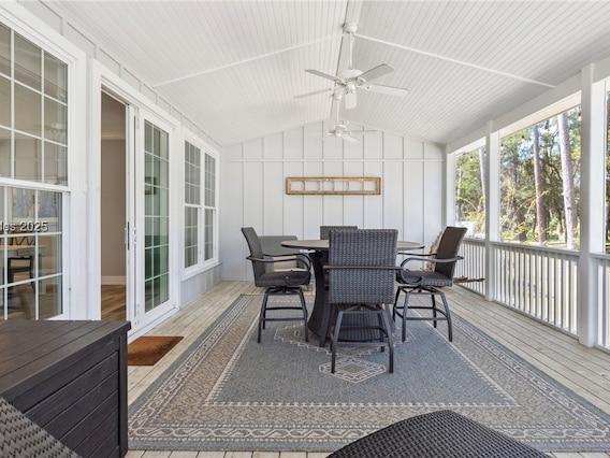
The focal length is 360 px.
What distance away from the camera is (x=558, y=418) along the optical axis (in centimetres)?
201

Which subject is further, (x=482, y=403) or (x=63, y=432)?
(x=482, y=403)

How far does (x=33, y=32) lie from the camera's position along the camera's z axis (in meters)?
2.19

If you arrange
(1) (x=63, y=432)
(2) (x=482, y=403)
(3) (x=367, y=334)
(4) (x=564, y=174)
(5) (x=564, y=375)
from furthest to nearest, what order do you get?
(4) (x=564, y=174) > (3) (x=367, y=334) > (5) (x=564, y=375) > (2) (x=482, y=403) > (1) (x=63, y=432)

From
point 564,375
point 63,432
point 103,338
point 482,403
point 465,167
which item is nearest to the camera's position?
point 63,432

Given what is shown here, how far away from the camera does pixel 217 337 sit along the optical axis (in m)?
3.52

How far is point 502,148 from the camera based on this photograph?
5.18 metres

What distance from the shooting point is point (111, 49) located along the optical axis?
3.03 m

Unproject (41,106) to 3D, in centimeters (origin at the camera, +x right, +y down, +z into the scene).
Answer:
(-168, -78, 229)

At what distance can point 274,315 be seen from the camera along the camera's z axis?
438cm

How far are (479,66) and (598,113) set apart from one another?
1262mm

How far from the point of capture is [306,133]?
7133 mm

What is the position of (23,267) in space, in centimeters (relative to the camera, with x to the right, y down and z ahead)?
(-171, 23, 218)

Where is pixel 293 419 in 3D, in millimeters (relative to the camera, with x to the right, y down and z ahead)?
(-63, 1078, 2016)

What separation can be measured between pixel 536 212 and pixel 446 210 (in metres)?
2.45

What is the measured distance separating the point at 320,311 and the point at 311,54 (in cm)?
305

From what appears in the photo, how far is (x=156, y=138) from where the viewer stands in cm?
411

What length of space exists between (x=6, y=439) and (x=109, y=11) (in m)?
2.91

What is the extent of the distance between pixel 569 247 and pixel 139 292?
4.60m

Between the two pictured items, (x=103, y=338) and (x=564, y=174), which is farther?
(x=564, y=174)

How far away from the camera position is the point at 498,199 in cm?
515

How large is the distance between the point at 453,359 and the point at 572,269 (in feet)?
6.09

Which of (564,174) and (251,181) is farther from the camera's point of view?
(251,181)
